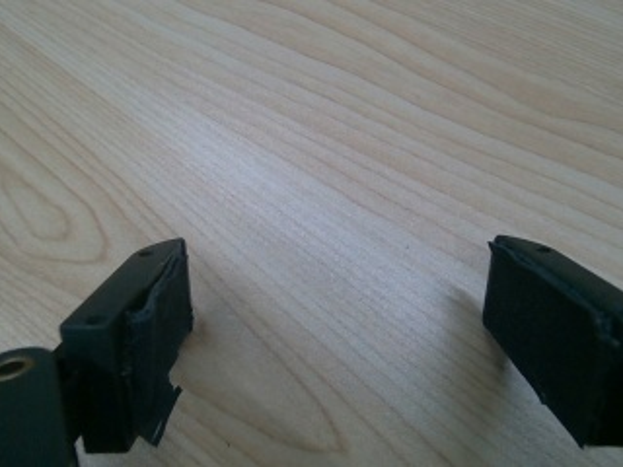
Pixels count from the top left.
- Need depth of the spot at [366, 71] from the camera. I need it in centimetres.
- 15.1 centimetres.
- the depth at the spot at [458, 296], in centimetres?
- 11.0 centimetres.
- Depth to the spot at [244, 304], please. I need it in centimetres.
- 10.8 centimetres.
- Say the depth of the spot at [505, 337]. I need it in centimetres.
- 8.7 centimetres.
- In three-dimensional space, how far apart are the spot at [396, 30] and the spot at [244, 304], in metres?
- 0.121 metres.
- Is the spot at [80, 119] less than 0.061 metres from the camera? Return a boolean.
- False
